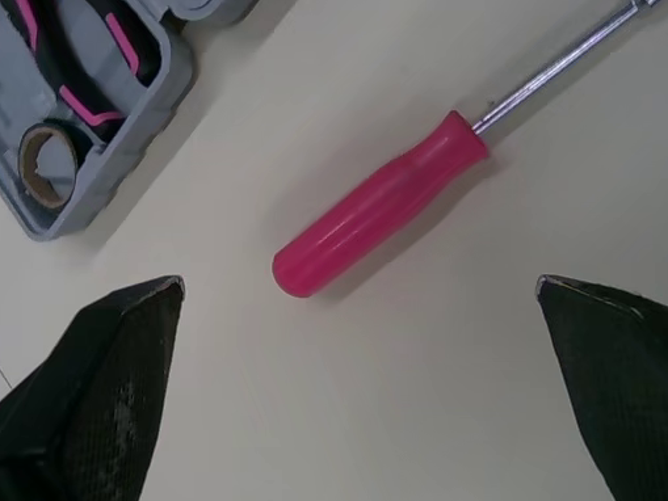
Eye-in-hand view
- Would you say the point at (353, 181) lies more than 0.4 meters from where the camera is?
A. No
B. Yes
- A
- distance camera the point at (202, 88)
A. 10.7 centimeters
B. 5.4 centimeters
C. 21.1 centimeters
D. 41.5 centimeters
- C
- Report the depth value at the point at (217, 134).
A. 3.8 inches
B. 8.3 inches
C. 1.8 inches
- B
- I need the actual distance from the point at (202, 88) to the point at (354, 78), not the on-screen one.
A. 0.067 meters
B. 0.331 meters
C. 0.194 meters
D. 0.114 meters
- A
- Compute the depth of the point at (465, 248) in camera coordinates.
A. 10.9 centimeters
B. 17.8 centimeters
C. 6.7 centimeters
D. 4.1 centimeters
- B
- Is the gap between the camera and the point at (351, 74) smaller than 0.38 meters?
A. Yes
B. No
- A
